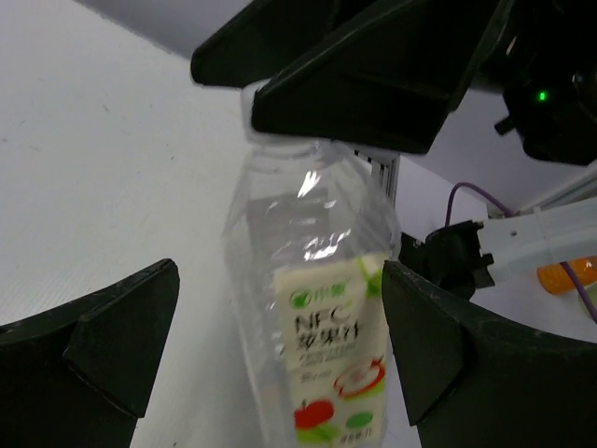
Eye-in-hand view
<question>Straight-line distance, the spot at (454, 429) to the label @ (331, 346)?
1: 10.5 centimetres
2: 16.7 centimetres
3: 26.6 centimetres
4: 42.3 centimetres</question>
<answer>1</answer>
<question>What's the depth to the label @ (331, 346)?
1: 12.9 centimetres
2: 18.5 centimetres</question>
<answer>2</answer>
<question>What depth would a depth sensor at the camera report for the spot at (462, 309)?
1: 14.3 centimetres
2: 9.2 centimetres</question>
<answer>2</answer>
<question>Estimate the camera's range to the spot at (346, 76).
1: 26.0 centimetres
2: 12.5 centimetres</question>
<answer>2</answer>
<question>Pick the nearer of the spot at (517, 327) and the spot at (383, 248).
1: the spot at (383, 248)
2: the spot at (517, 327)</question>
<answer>2</answer>
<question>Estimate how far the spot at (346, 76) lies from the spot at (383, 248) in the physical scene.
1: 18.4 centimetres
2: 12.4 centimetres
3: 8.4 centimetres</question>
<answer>3</answer>
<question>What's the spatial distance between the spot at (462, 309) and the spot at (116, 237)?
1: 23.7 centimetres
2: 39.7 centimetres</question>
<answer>2</answer>
